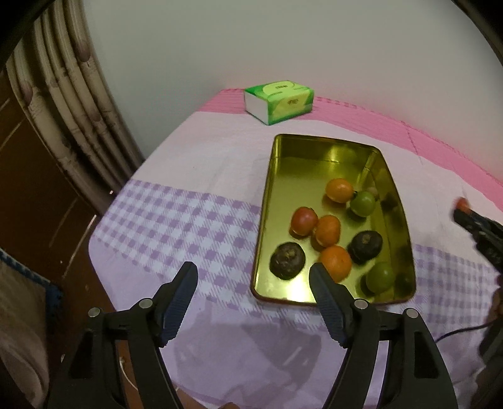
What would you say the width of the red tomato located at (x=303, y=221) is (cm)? 2.9 cm
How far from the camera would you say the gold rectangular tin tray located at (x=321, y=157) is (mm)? 298 mm
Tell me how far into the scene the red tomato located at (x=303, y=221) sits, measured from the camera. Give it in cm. 21.6 cm
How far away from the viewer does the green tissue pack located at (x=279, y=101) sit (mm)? 340 mm
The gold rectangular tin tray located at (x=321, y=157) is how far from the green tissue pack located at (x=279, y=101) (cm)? 15.0 cm
